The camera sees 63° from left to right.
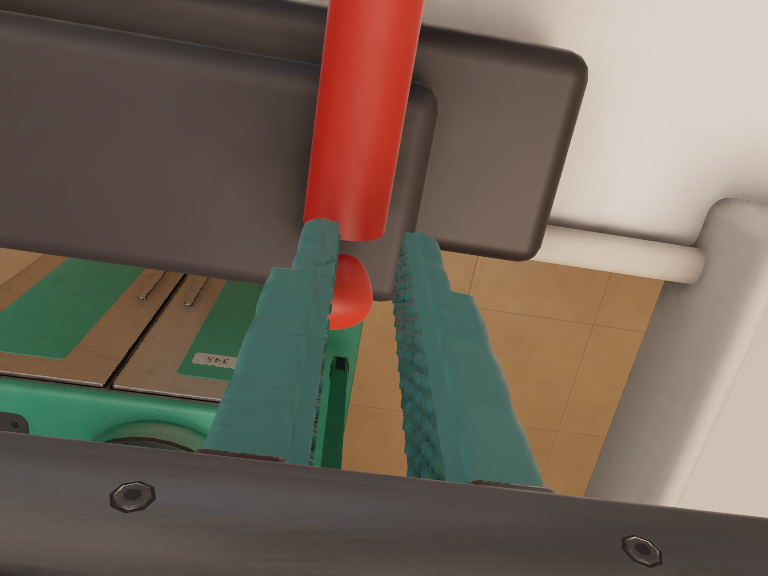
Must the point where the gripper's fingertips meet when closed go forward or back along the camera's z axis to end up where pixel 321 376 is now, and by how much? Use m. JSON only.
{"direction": "back", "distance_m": 0.084}

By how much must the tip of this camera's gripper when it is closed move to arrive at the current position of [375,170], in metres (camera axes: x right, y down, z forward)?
(0.003, -0.030, 0.001)

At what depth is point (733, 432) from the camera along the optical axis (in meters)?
0.41

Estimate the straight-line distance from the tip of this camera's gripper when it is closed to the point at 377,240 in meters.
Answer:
0.05

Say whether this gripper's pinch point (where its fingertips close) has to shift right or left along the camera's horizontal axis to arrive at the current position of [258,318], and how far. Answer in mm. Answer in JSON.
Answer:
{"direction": "left", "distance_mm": 21}

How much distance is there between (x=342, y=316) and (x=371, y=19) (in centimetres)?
9.5

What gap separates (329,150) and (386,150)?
0.02m

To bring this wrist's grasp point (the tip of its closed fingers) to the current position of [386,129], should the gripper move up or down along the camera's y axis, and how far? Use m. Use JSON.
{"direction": "up", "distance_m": 0.042}

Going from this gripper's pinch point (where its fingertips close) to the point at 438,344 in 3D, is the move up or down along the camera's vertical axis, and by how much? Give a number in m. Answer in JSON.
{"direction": "down", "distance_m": 0.021}

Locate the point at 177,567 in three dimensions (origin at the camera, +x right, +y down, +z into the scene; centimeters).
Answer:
(-2.0, 2.7, 6.2)

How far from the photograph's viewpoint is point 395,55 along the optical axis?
0.19 m

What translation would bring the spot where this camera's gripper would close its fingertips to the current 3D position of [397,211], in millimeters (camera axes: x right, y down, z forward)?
(11, -21, 41)

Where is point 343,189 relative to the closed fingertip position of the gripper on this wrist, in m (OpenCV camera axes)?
(-0.008, -0.024, 0.001)

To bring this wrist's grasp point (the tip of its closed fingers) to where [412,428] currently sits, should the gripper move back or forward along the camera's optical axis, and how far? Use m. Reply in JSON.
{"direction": "back", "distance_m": 0.074}

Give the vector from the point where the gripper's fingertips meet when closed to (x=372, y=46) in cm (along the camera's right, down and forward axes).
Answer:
(0.2, -6.4, -1.7)

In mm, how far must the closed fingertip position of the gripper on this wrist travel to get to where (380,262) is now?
50

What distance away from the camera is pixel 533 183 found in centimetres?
26.5

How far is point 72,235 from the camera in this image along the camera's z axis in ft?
0.82

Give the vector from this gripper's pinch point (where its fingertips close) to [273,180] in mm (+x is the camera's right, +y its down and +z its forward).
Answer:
(-37, -32, 35)
